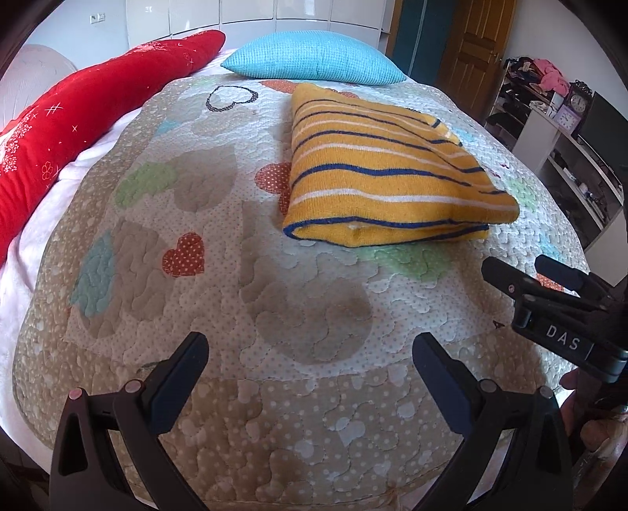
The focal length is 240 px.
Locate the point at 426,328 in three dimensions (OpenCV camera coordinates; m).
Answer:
(0.083, 0.046, 0.155)

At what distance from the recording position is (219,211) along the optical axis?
207 millimetres

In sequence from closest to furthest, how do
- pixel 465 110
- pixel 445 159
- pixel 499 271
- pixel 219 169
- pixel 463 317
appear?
pixel 499 271, pixel 463 317, pixel 445 159, pixel 219 169, pixel 465 110

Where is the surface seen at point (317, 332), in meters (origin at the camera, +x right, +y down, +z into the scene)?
(0.004, 0.044, 0.151)

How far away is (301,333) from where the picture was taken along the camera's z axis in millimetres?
149

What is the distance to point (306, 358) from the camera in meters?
0.14

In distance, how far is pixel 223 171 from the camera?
9.45 inches

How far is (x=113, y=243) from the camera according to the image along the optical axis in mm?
178

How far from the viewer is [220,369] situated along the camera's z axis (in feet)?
0.43

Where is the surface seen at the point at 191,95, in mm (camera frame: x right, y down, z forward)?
(-253, -355, 373)

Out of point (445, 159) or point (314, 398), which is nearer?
point (314, 398)

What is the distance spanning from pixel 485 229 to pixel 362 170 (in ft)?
0.47

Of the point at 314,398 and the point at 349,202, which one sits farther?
the point at 349,202

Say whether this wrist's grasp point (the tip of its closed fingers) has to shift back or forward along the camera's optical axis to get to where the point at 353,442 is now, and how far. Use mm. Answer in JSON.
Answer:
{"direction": "back", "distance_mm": 19}

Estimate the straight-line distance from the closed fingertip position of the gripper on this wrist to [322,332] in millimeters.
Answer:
24

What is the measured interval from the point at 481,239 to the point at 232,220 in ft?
0.82

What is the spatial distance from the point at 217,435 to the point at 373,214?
0.576 feet

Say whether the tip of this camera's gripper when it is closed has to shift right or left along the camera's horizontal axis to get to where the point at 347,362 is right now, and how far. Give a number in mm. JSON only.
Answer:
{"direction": "right", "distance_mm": 23}

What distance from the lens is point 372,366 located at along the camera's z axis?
13.9cm

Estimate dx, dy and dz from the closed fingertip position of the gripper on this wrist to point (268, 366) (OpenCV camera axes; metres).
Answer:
(-0.026, 0.028, 0.005)

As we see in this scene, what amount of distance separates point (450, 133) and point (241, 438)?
1.204ft

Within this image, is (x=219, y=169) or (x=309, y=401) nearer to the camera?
(x=309, y=401)

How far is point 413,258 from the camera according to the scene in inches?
7.43

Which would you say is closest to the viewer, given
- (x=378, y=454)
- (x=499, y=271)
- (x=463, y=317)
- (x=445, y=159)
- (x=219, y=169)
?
(x=378, y=454)

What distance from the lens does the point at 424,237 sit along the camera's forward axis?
0.19 m

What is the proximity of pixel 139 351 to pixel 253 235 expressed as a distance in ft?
0.42

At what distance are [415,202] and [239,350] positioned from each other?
160mm
